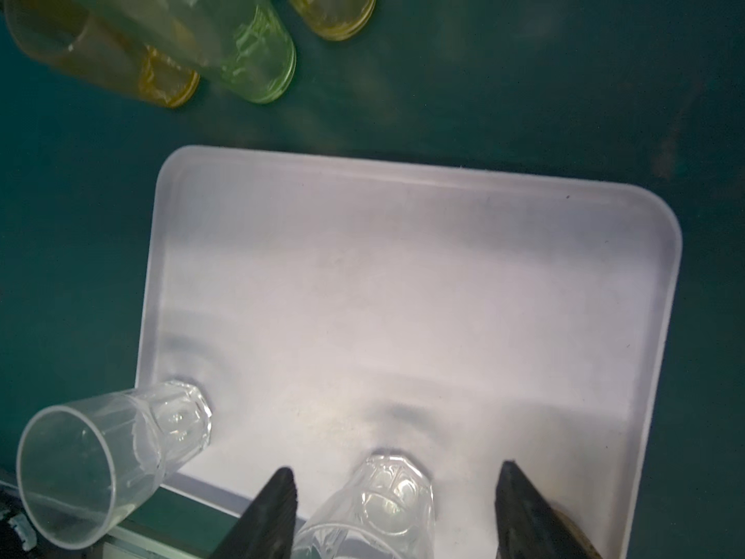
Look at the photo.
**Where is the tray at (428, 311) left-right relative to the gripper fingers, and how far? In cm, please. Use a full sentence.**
The off-center distance of the tray at (428, 311) from the gripper centerline is 3.2cm to the right.

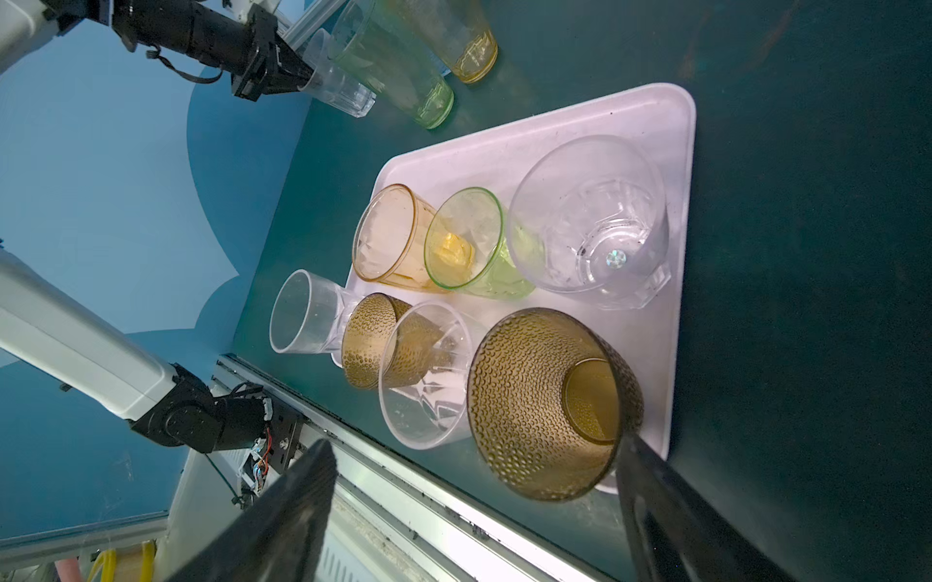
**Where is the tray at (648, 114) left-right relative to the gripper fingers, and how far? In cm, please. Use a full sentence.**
The off-center distance of the tray at (648, 114) from the gripper centerline is 14.4cm to the right.

